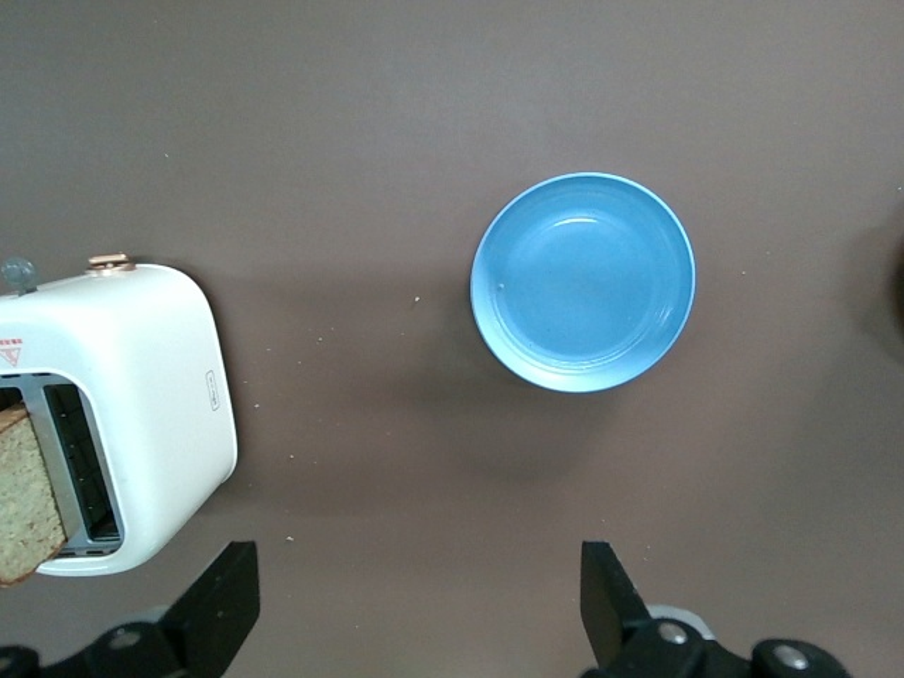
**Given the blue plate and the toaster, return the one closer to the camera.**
The toaster.

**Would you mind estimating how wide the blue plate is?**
0.196m.

